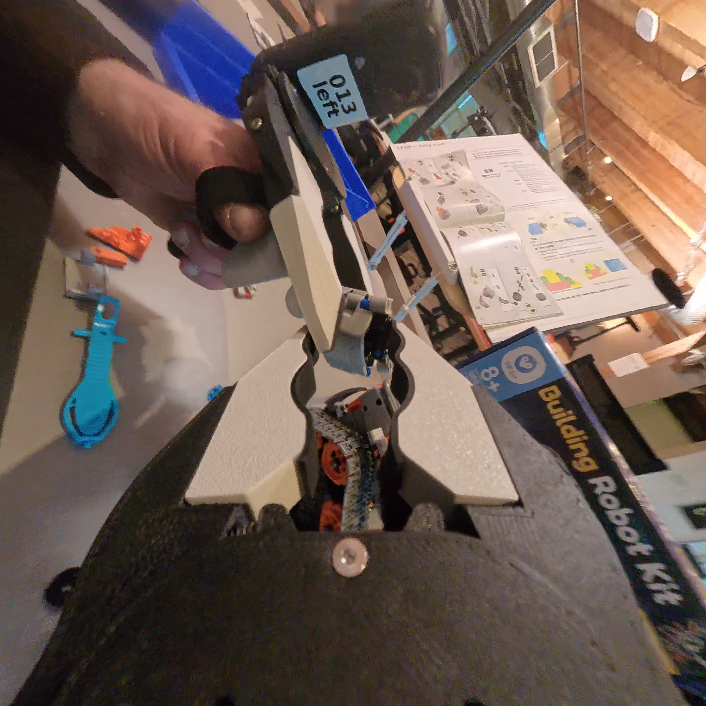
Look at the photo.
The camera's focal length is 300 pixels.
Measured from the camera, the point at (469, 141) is 58.0 cm away.
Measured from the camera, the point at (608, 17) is 388.3 cm away.
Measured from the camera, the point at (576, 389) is 31.9 cm away.
